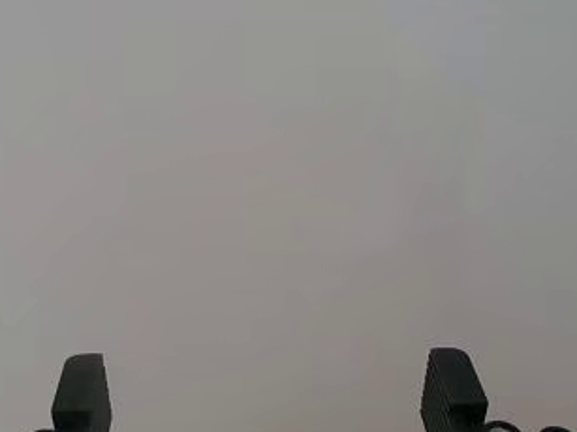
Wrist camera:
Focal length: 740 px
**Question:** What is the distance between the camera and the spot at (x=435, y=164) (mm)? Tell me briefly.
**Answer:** Depth: 381 mm.

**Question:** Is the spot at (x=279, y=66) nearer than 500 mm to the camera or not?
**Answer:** Yes.

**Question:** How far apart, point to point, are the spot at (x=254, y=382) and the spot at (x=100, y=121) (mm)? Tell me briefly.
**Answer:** Just about 146 mm.

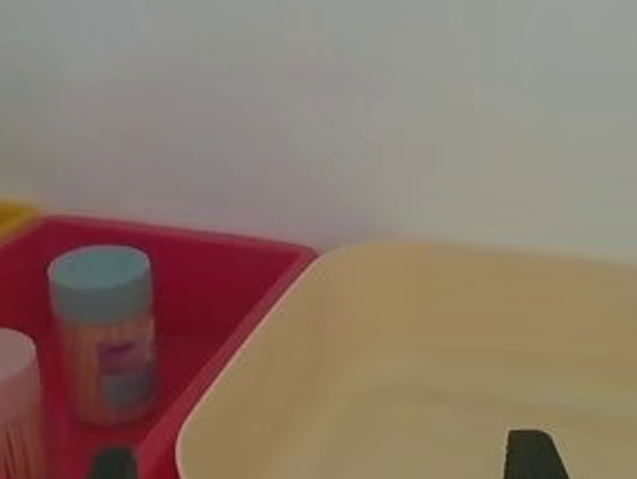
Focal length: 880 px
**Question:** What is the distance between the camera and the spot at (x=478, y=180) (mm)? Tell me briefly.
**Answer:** Depth: 454 mm.

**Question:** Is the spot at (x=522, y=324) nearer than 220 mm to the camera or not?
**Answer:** No.

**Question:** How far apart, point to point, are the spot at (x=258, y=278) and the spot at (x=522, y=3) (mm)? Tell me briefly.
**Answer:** Just about 195 mm.

